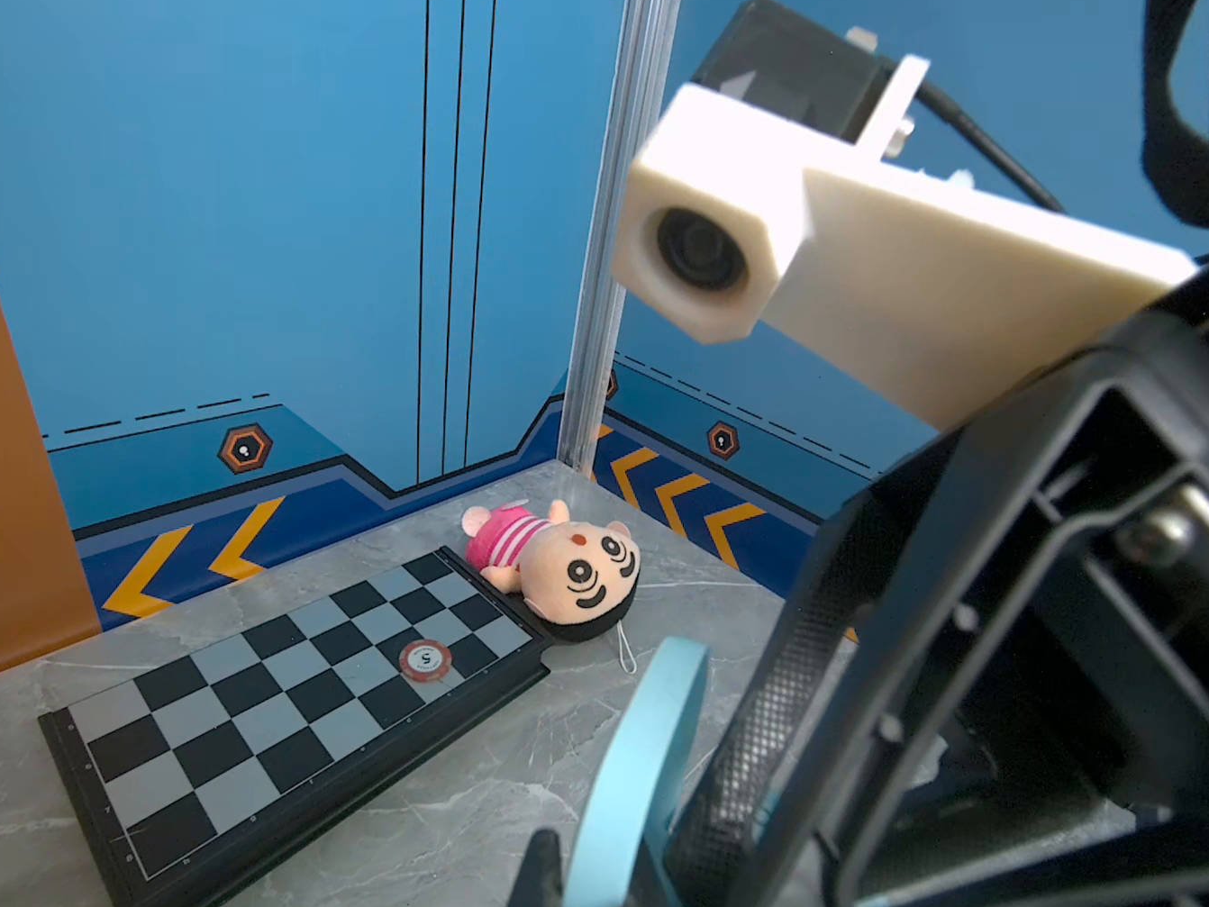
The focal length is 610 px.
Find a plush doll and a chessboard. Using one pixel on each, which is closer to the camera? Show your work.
Plush doll: at (564, 562), depth ≈ 54.4 cm
Chessboard: at (227, 754), depth ≈ 39.0 cm
Depths: 39.0 < 54.4
Answer: chessboard
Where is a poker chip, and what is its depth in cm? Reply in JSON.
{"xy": [425, 659], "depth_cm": 47.8}
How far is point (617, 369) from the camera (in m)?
0.850
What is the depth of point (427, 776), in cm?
44.4
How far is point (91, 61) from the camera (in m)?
0.371
